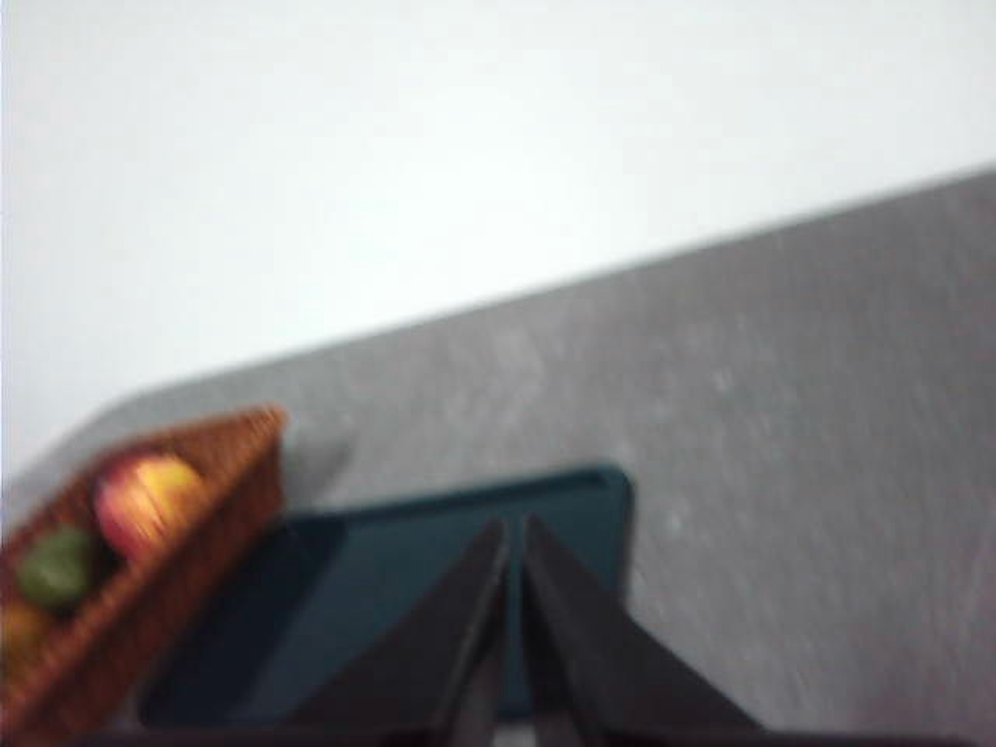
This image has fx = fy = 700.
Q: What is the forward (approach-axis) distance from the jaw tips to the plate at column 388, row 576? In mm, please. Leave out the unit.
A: 233
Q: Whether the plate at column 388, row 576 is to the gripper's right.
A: Nope
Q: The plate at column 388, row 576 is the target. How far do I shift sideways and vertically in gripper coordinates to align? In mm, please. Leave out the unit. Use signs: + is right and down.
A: -71, 187
